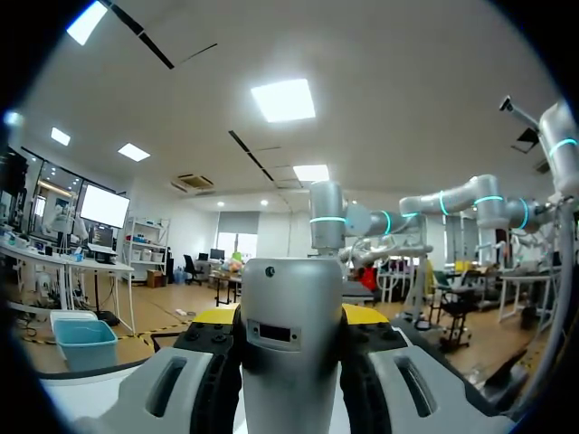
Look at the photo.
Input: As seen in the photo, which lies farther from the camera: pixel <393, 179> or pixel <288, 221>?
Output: pixel <288, 221>
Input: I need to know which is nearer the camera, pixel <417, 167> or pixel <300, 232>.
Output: pixel <417, 167>
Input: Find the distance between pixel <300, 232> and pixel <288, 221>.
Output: about 48 cm
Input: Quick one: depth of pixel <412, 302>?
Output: about 181 cm
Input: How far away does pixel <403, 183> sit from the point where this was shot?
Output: about 343 cm
